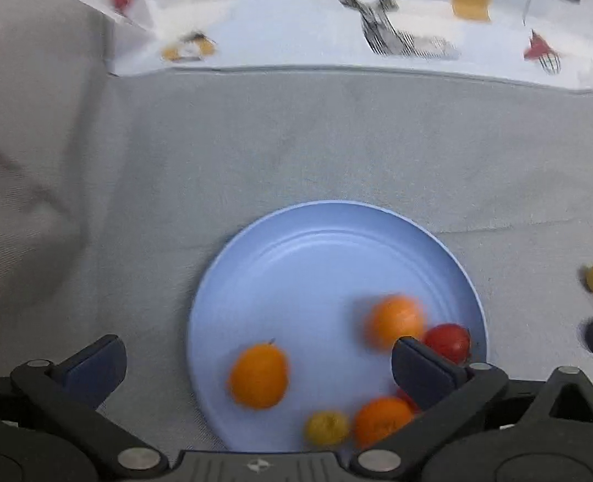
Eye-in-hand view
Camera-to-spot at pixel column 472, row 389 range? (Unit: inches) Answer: The depth is 3.3 inches.
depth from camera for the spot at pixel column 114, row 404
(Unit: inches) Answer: 8.7 inches or so.
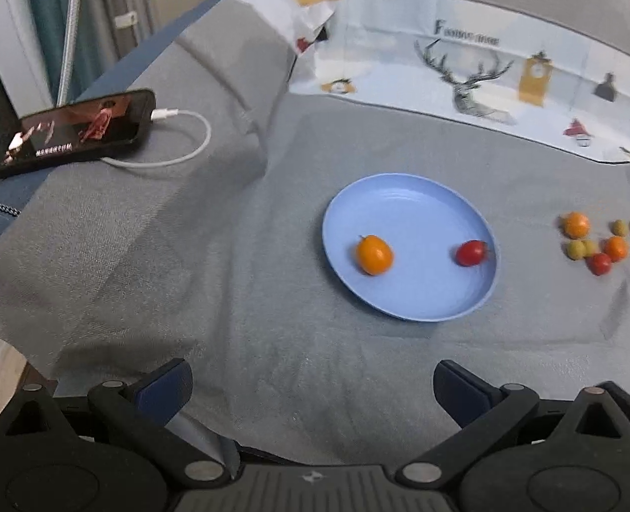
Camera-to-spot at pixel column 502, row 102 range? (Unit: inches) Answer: The depth is 22.8 inches.
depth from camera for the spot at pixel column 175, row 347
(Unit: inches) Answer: 9.7 inches or so.
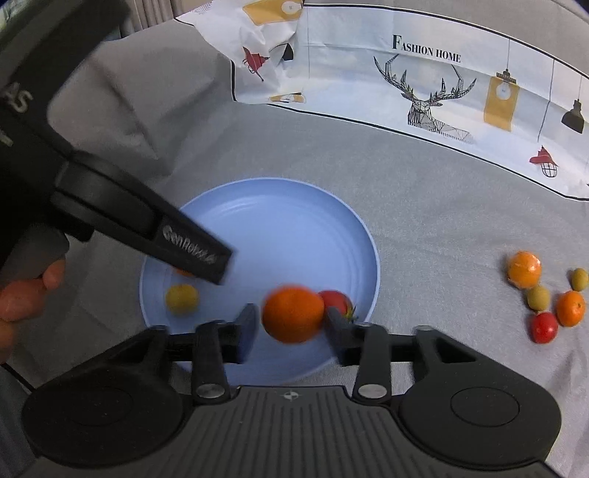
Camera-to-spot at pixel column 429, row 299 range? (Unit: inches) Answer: The depth is 8.0 inches.
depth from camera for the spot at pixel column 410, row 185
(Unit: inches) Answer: 11.1 inches or so.
